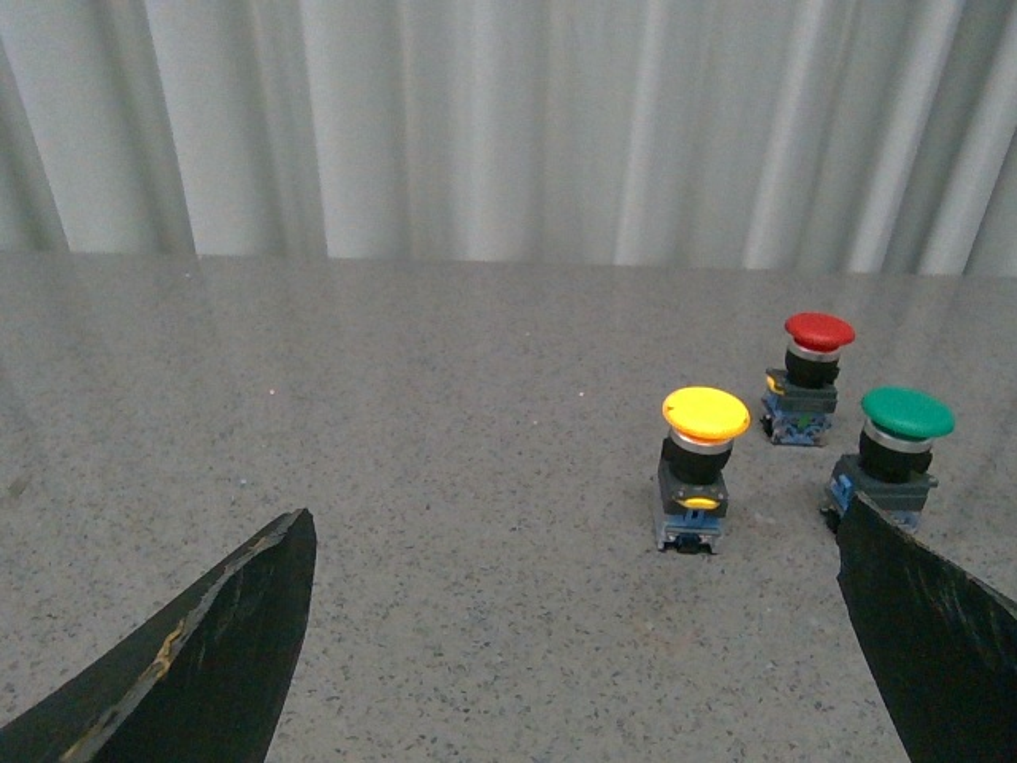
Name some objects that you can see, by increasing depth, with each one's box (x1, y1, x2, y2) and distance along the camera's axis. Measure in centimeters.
1. green push button: [861, 386, 955, 440], 28.0 cm
2. yellow push button: [663, 386, 750, 442], 28.1 cm
3. red push button: [785, 313, 855, 353], 35.4 cm

